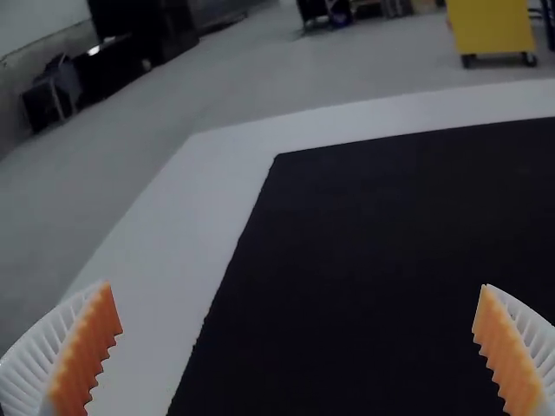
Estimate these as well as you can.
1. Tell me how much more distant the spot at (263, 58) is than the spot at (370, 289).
5.15 meters more distance.
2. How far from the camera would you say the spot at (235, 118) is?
Approximately 3.73 meters.
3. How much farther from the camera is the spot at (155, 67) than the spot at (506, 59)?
Around 4.33 meters, I think.
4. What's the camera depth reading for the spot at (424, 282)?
Maybe 0.40 meters.
